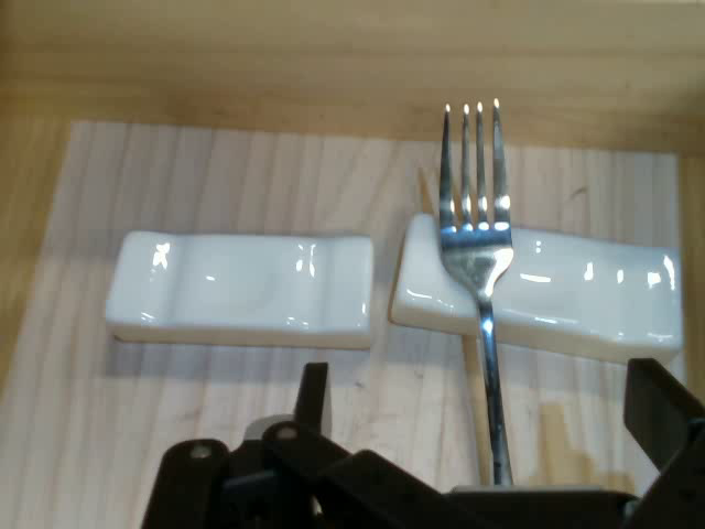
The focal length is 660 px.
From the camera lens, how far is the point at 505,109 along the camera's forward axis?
268 millimetres

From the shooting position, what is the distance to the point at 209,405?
0.875 ft

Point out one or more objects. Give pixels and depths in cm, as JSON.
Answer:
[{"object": "handle", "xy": [494, 407], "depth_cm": 24.5}]

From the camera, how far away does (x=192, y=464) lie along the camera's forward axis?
0.387 feet

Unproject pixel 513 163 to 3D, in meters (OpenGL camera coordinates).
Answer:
(0.069, 0.043, -0.289)

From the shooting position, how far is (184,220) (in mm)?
295

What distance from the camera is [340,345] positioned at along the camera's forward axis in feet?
0.86

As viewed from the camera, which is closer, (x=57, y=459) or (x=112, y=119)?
(x=57, y=459)

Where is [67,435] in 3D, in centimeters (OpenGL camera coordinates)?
(-11.4, -6.9, -26.8)

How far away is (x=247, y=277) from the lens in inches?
10.31

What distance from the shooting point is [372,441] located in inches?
10.08

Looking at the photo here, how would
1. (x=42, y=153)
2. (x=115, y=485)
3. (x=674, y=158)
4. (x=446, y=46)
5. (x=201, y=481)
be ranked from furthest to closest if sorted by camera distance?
(x=42, y=153) → (x=674, y=158) → (x=115, y=485) → (x=446, y=46) → (x=201, y=481)

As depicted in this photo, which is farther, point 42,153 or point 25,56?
point 42,153

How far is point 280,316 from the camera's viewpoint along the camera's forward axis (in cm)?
25.6

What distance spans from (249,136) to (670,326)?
0.19m

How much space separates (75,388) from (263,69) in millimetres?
150

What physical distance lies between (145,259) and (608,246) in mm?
182

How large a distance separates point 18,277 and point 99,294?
0.04m
